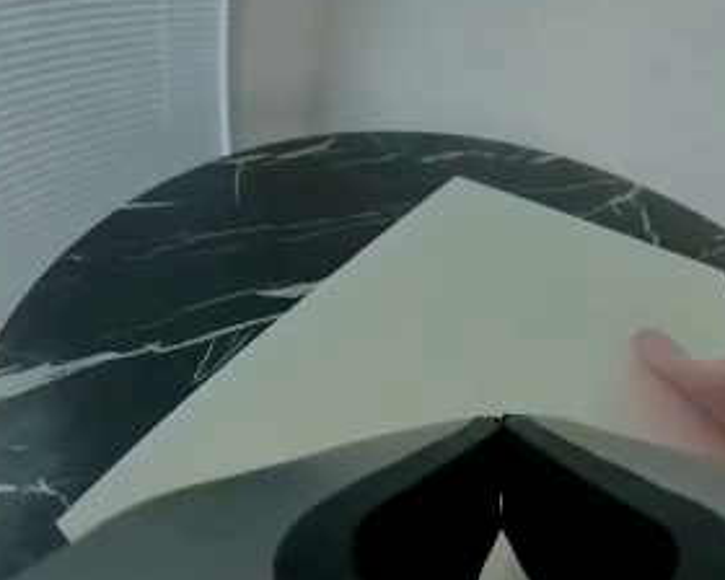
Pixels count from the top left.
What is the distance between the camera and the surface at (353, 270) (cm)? roughly 21.7 centimetres
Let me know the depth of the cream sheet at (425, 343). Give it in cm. roughly 18.1 centimetres
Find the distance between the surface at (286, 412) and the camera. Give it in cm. roughly 15.4 centimetres
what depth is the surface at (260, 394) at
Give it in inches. roughly 6.3 inches
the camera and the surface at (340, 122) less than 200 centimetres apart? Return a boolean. true
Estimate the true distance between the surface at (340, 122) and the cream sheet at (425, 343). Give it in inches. roughly 44.2 inches
